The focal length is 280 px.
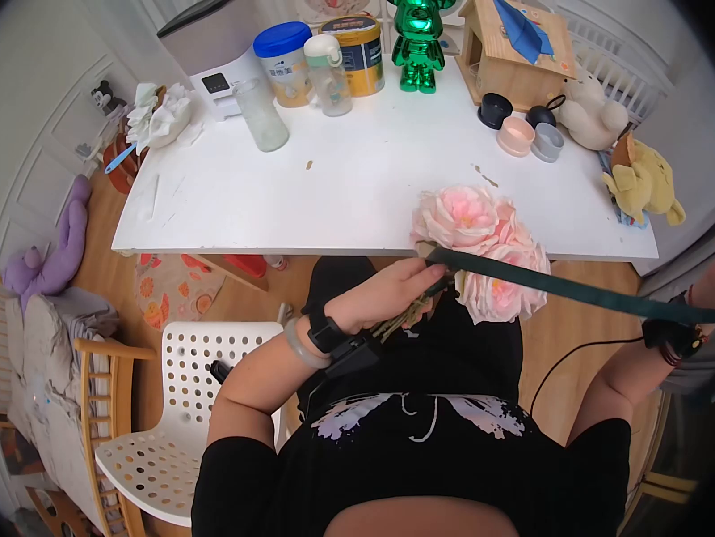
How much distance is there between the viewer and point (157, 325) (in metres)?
1.190

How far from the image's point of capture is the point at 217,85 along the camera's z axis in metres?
0.457

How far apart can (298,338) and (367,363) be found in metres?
0.086

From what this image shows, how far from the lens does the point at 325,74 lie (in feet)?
1.498

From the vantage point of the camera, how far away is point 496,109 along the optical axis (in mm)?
474

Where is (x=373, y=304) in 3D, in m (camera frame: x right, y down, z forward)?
(0.017, 0.039, 0.296)

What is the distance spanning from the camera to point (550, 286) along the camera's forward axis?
0.177m

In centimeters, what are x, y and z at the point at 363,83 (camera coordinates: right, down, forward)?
(1.9, -40.6, 50.7)

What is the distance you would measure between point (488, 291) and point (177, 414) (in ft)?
3.019

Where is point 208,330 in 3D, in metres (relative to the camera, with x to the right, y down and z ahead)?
(-0.459, 0.194, 0.744)

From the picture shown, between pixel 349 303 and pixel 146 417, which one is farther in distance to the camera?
pixel 146 417

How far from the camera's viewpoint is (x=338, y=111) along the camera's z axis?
0.517 metres

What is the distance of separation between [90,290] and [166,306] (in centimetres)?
98.1

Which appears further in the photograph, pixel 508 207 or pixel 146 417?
pixel 146 417

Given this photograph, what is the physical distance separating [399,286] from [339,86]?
0.436 metres

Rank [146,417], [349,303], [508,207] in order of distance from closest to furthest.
[508,207] → [349,303] → [146,417]

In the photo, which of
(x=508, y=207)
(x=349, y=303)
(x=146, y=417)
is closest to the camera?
(x=508, y=207)

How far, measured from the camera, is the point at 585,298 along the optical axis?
0.161 meters

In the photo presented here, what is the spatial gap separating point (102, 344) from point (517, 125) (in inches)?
68.49

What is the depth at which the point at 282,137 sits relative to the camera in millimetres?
501

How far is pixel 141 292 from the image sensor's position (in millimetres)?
1292

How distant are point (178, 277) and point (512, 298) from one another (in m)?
1.556
